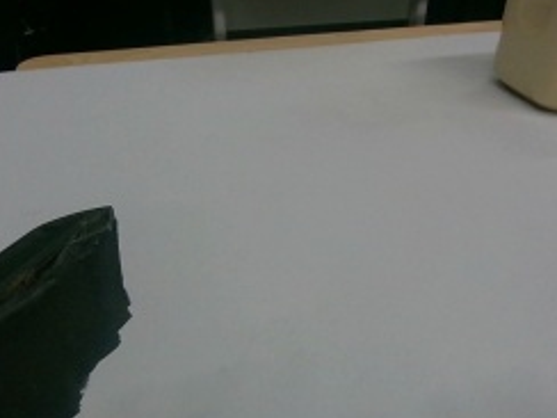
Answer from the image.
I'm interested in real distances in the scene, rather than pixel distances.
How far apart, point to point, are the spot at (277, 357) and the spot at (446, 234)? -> Approximately 10.6 centimetres.
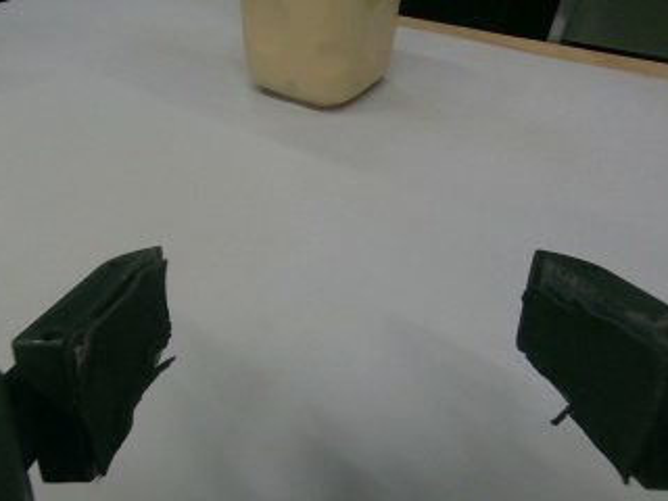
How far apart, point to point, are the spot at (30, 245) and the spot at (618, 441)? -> Approximately 22.1 centimetres.
